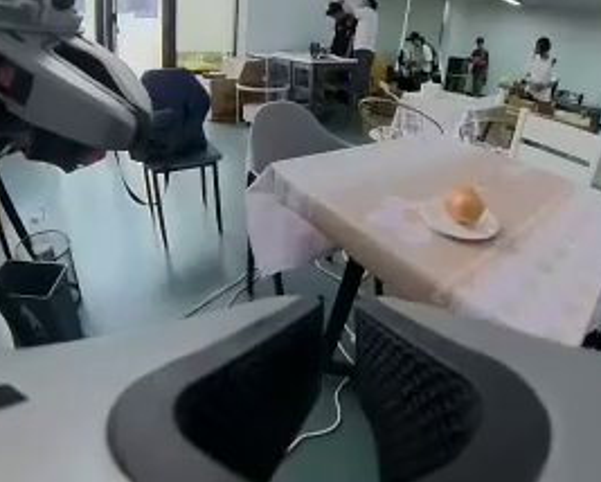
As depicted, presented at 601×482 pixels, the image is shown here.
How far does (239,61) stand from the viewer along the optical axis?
3.65 meters

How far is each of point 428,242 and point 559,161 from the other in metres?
0.94

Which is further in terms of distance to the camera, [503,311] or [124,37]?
[124,37]

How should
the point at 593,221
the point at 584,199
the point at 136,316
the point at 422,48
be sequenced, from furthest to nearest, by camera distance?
the point at 422,48 → the point at 136,316 → the point at 584,199 → the point at 593,221

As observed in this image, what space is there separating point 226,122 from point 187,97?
206.6 centimetres

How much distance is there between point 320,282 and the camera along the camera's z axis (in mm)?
1599

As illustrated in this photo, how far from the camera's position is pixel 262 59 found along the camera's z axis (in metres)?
3.72

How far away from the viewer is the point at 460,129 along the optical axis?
6.541 ft

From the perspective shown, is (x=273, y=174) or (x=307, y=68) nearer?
(x=273, y=174)

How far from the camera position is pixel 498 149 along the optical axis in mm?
1845

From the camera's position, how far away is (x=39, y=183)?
87.55 inches

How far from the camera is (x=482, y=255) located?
0.54 m

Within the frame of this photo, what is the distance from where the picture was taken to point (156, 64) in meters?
3.75

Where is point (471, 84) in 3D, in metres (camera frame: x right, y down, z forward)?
(3.394, -2.957, 5.665)

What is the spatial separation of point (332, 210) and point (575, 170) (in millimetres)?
1028

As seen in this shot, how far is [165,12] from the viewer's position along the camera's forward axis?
11.245 ft

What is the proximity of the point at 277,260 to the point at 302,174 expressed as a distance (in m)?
0.32

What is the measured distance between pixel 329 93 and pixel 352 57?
652 millimetres

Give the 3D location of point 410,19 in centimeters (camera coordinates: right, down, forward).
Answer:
(214.3, -426.6, 544.0)

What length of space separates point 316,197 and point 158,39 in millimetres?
4145

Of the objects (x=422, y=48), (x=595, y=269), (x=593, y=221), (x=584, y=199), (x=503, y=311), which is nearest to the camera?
(x=503, y=311)

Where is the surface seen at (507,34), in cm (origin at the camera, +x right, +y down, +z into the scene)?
(400.9, -377.4, 495.4)

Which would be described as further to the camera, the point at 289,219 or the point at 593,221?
the point at 289,219
